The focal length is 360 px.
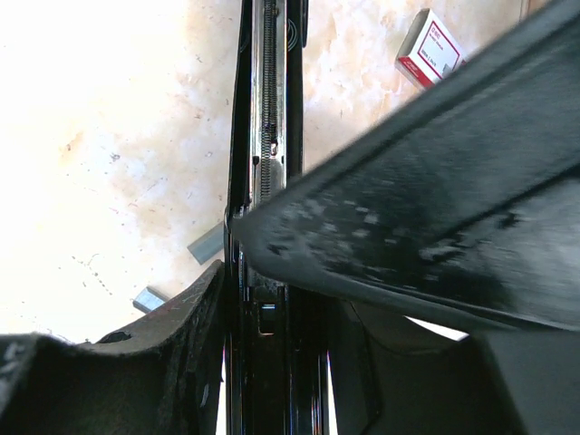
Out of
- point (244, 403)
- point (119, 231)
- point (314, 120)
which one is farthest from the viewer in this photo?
point (314, 120)

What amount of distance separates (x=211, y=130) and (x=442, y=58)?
0.187 m

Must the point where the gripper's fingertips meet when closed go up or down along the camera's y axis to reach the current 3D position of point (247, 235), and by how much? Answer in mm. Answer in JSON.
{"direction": "up", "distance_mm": 17}

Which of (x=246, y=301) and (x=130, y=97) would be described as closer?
(x=246, y=301)

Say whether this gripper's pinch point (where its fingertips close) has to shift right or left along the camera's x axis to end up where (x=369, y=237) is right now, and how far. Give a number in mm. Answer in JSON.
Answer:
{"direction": "right", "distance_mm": 18}

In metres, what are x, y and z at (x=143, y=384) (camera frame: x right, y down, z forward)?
(-0.021, 0.023, 0.050)

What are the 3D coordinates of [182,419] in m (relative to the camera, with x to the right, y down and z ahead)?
(-0.020, 0.038, 0.066)

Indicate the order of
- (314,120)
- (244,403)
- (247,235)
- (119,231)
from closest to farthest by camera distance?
(247,235), (244,403), (119,231), (314,120)

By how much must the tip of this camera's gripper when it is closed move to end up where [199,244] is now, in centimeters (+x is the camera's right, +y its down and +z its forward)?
(-5.4, -0.5, 7.8)

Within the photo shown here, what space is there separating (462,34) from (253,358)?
1.005 feet

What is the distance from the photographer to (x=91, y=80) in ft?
0.570

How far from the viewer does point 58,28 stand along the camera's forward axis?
0.531 ft

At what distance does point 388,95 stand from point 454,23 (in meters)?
0.086

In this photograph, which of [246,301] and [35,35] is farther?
[35,35]

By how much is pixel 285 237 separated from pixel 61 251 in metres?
0.173

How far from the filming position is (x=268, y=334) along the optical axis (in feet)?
0.371

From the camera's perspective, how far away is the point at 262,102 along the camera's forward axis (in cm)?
11.9

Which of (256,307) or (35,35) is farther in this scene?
(35,35)

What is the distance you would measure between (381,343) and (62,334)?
0.671 ft

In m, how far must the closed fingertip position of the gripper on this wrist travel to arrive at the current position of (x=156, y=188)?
0.100

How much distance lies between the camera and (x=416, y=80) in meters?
0.278

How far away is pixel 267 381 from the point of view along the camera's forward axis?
0.110m

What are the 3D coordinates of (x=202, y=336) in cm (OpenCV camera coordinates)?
(-2.0, 2.6, 8.0)

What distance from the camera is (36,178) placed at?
174 mm

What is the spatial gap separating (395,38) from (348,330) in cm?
24.5

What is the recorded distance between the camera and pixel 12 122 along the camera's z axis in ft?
0.536

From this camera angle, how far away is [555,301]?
0.056 metres
